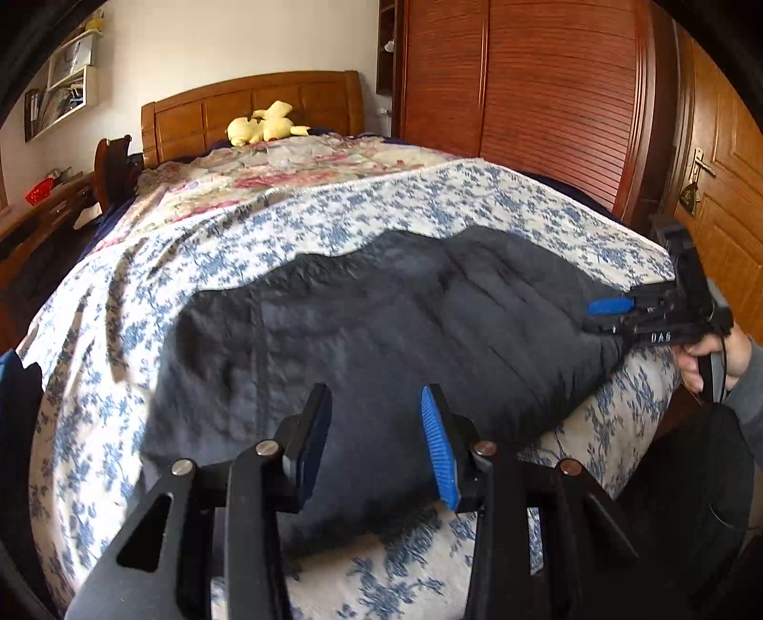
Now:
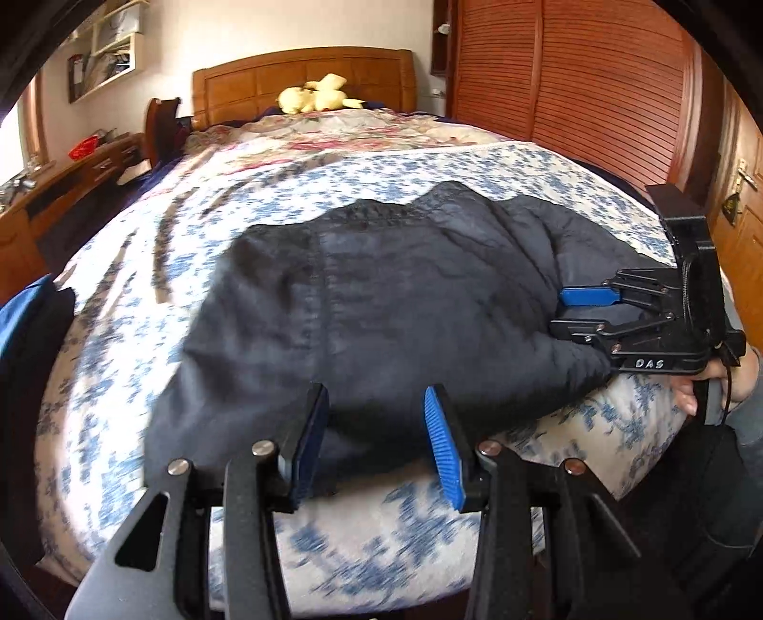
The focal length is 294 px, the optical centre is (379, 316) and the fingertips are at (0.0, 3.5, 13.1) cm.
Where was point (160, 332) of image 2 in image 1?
[122, 414]
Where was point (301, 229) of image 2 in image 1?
[243, 296]
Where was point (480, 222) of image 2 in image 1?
[425, 267]
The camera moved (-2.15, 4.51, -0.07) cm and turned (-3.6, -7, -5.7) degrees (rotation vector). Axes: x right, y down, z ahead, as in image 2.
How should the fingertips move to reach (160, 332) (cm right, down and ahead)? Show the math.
In image 1: (122, 414)
Lens distortion: too large to triangulate
Depth by eye ≈ 23.3 cm
Right of the camera ≈ -21.8 cm
Down from the camera ≈ 1.5 cm
Offset = (right, down, depth) − fingertips = (-21.8, 1.5, 23.3) − (0.0, 3.5, 13.1) = (-21.8, -2.0, 10.2) cm
Between the fingers? no
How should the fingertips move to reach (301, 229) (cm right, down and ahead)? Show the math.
In image 1: (243, 296)
Lens distortion: too large to triangulate
Depth by eye ≈ 30.2 cm
Right of the camera ≈ -8.5 cm
Down from the camera ≈ -9.6 cm
Offset = (right, down, depth) − fingertips = (-8.5, -9.6, 30.2) − (0.0, 3.5, 13.1) = (-8.5, -13.1, 17.1) cm
Between the fingers? no
